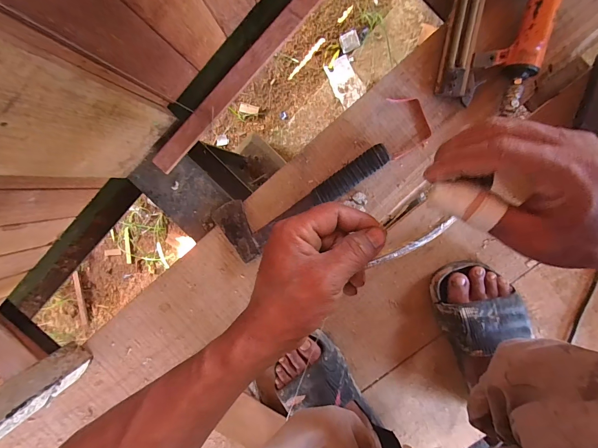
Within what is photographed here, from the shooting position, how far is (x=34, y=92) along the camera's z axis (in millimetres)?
281

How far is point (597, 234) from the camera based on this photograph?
7.22 inches

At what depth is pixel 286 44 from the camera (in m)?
1.330

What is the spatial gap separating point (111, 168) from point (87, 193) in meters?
0.079

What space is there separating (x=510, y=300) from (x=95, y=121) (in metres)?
0.604

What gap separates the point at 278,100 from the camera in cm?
135.3

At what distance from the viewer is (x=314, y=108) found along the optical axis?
1320 millimetres

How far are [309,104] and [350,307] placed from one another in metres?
1.034

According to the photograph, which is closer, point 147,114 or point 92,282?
point 147,114

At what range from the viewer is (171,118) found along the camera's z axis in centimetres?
48.8

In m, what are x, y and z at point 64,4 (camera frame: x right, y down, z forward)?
(-0.198, -0.185, 0.262)

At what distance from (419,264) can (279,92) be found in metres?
1.094

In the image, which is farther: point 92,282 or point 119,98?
point 92,282

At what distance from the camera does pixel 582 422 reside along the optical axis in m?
0.213

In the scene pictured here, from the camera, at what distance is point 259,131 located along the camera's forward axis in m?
1.367

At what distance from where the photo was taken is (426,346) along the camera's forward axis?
52.6 centimetres

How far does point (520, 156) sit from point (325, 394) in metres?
0.432

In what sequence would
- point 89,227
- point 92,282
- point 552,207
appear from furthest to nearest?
point 92,282, point 89,227, point 552,207

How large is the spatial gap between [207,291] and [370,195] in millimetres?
317

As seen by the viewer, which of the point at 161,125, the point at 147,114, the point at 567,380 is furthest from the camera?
the point at 161,125

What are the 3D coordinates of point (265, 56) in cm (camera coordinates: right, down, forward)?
(-5.1, -25.8, 47.9)

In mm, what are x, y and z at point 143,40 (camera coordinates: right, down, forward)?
(-177, -210, 355)

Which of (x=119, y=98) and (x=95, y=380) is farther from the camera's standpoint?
(x=95, y=380)
